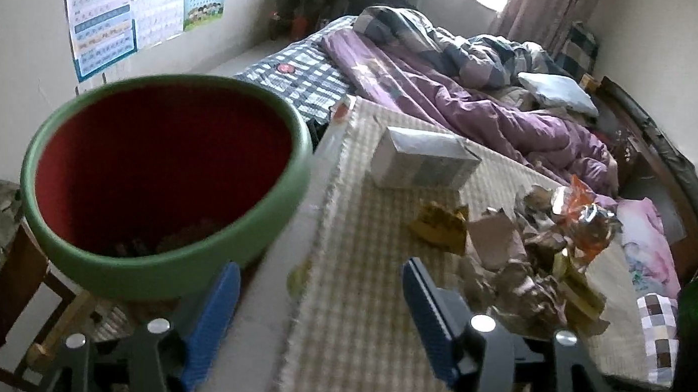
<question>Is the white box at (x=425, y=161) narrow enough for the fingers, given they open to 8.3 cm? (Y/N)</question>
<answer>Y</answer>
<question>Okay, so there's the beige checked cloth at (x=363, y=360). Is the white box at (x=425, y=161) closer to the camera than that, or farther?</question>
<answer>farther</answer>
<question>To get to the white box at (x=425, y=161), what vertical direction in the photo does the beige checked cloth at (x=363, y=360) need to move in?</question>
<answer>up</answer>
